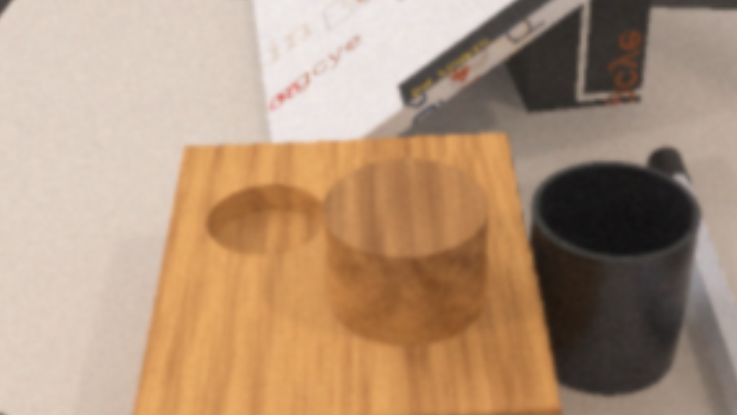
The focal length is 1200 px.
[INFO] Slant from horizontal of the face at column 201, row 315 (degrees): 0 degrees
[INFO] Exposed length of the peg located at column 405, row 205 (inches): 0.9 inches
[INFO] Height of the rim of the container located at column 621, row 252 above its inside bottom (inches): 1.4 inches
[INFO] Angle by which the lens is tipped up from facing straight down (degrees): 54 degrees
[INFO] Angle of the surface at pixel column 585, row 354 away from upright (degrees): 2 degrees
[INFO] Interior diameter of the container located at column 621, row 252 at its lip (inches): 1.4 inches
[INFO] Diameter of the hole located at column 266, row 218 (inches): 1.1 inches
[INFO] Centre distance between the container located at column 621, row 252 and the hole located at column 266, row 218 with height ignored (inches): 3.1 inches
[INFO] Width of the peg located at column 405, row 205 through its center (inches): 1.3 inches
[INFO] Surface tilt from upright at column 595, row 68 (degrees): 0 degrees
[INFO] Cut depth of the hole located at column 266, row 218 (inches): 0.3 inches
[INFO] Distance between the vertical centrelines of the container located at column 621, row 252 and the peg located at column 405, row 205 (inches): 2.0 inches
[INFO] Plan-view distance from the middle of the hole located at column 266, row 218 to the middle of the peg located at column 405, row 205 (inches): 1.6 inches
